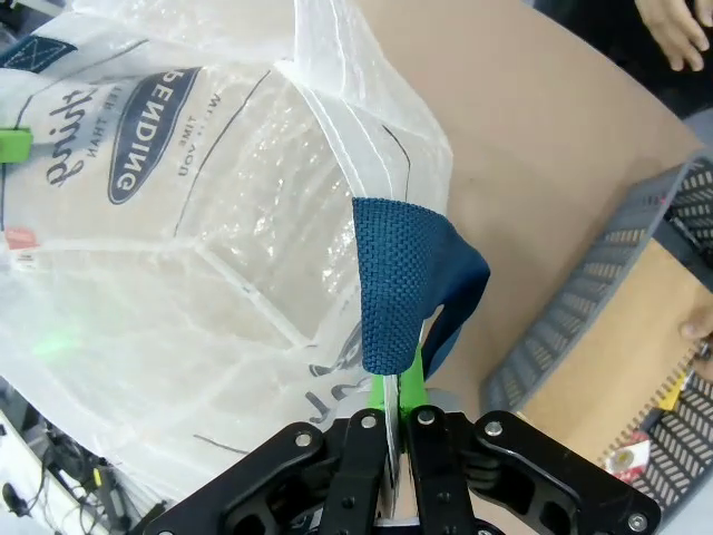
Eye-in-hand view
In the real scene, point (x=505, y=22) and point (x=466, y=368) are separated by 0.357 meters, point to point.
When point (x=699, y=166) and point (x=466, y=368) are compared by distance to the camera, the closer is point (x=699, y=166).
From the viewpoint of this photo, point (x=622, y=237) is 0.279 meters away.
